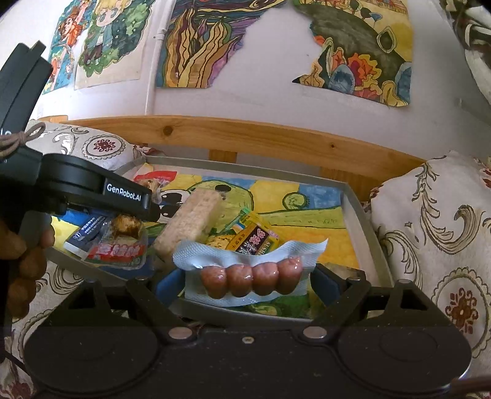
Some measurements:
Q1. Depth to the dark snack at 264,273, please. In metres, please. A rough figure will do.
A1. 0.12m.

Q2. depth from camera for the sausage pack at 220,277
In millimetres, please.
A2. 115mm.

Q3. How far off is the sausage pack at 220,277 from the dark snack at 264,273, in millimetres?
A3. 23mm.

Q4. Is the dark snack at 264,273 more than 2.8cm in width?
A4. No.

